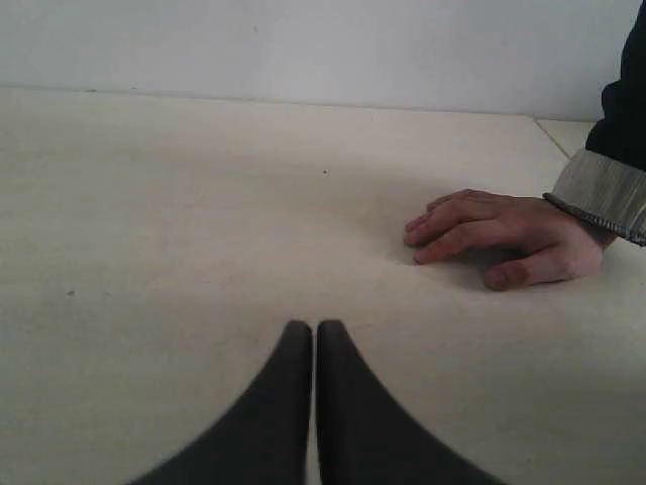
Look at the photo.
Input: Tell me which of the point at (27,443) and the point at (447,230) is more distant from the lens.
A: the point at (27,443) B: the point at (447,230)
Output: B
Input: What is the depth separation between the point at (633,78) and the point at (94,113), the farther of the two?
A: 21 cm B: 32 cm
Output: A
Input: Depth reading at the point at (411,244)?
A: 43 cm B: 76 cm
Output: A
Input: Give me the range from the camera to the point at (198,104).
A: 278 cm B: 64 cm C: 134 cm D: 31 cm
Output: B
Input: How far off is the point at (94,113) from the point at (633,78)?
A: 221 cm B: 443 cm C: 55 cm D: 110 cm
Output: C
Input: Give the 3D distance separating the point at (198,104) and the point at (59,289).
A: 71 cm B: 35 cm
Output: B
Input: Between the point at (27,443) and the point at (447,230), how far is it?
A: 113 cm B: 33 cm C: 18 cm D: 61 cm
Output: B
